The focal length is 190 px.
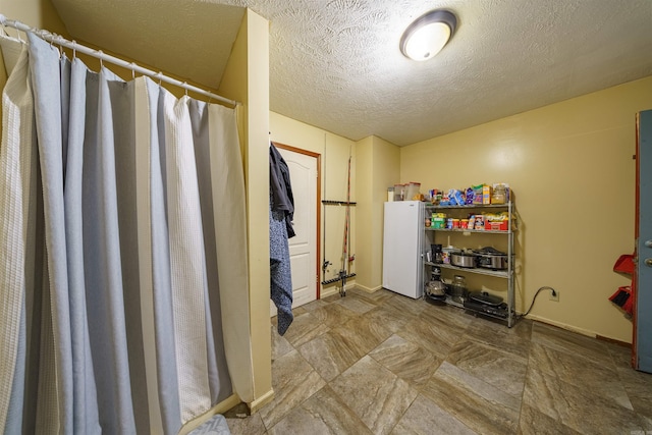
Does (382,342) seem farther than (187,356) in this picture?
Yes

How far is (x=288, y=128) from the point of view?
2.27 metres

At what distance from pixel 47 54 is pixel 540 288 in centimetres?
370

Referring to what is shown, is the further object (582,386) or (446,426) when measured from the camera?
(582,386)

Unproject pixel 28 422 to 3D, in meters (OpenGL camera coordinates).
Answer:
(-1.09, -0.75, -0.71)

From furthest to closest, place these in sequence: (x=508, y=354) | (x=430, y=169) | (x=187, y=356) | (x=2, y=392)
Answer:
(x=430, y=169) > (x=508, y=354) > (x=187, y=356) > (x=2, y=392)

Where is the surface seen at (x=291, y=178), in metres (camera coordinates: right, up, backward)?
(-0.40, 0.45, -2.29)

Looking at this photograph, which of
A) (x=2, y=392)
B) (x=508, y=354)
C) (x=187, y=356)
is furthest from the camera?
(x=508, y=354)

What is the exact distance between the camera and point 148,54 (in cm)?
135

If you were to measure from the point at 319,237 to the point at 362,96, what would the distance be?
164cm

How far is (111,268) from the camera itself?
79 cm

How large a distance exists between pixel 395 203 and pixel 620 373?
7.00 feet

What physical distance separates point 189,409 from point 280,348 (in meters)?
0.72

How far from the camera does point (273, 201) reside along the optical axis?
1.28m

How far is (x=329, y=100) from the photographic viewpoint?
192 centimetres

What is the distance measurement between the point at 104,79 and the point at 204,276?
0.96 meters

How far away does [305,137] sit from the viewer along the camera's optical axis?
2.41 m

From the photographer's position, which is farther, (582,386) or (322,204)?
(322,204)

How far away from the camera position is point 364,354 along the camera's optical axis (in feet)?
5.09

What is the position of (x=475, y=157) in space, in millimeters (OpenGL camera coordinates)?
(1835, 739, -2393)

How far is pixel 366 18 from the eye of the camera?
3.67 ft

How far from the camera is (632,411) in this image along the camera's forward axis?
108cm

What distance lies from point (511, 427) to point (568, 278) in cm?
169
